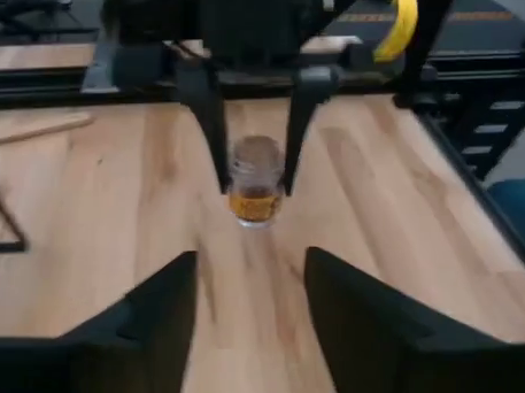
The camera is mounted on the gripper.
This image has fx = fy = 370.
need width of the jar at pixel column 256, row 158
Measure in mm.
About 35 millimeters.
Looking at this picture, how long is the jar at pixel column 256, row 158? Measure in mm.
About 67 millimeters.
